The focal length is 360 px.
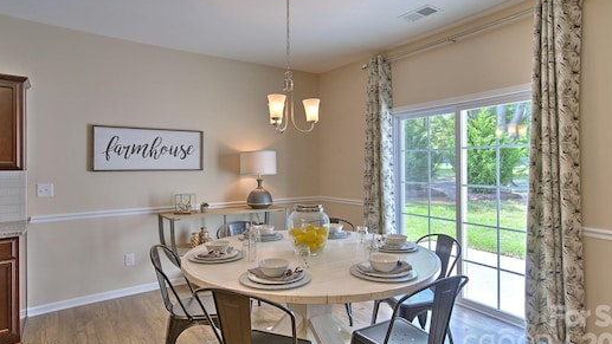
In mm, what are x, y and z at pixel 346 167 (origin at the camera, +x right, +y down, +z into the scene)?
(521, -67, 4776)

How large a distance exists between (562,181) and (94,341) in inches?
146

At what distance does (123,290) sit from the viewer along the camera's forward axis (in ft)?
12.4

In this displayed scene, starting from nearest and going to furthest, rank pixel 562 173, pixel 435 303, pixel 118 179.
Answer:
pixel 435 303, pixel 562 173, pixel 118 179

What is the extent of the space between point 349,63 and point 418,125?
1.32 meters

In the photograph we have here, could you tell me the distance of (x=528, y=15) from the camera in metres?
2.90

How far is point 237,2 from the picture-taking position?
9.49 ft

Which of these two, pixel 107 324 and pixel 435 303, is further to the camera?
pixel 107 324

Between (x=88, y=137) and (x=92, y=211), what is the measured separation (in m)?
0.74

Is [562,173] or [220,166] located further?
[220,166]

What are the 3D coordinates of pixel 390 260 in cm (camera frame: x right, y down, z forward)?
(43, 46, 192)

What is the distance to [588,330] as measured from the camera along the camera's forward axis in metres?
2.64

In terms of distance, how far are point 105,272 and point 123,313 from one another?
567mm

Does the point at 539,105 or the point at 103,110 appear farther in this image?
the point at 103,110

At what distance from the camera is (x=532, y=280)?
9.30ft

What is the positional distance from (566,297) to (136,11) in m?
4.00

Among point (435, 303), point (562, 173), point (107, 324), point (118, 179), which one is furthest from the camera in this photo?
point (118, 179)

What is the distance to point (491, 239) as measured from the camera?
3.32 meters

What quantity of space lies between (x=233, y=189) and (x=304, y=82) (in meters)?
1.85

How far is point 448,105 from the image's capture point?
3601 millimetres

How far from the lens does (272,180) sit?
4847 mm

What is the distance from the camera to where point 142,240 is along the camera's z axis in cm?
387

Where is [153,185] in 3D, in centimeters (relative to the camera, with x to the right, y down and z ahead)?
(-168, 14, 392)
